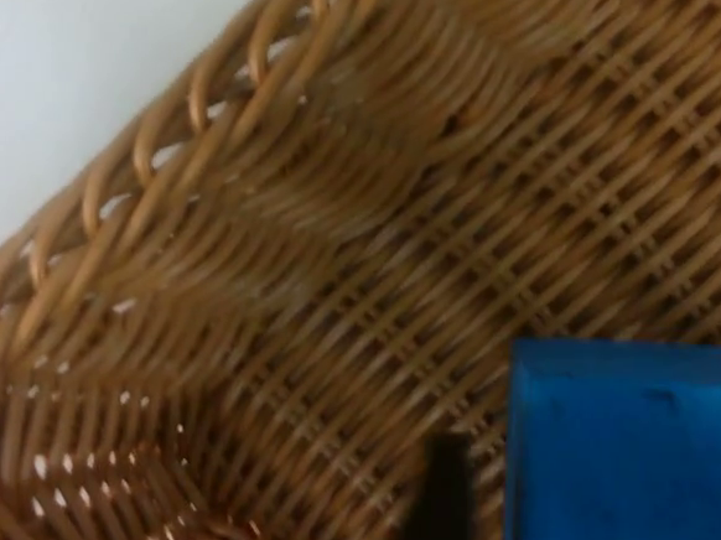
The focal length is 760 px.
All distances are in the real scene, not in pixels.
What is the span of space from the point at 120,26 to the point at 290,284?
0.251 ft

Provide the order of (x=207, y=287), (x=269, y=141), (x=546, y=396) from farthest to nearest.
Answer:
(x=207, y=287) > (x=269, y=141) > (x=546, y=396)

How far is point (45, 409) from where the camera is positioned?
0.141m

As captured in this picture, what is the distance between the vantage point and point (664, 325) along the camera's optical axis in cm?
15.3

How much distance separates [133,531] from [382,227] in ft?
0.261

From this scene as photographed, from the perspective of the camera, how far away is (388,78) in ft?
0.455

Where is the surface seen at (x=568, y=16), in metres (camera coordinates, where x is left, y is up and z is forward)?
(-0.042, 0.051, 0.154)

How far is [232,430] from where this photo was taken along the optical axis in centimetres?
16.9

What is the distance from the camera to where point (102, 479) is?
6.13 inches

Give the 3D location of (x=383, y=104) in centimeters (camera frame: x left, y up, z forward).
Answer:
(-0.4, 3.1, 14.3)

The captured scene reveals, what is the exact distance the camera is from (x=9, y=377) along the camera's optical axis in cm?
12.9

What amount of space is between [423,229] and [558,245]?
28 mm

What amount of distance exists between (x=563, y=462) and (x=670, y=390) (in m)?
0.017

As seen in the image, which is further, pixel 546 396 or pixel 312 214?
pixel 312 214

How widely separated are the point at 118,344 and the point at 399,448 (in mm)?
62

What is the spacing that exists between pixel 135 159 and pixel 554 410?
0.236 ft

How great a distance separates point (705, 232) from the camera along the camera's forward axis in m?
0.151

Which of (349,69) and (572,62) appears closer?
(349,69)

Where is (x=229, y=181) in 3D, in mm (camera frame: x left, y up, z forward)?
(23, 16, 135)

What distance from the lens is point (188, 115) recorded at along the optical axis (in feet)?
0.386

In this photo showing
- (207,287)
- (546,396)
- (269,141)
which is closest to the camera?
(546,396)

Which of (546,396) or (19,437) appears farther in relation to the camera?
(19,437)

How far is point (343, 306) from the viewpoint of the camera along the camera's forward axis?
0.165 m
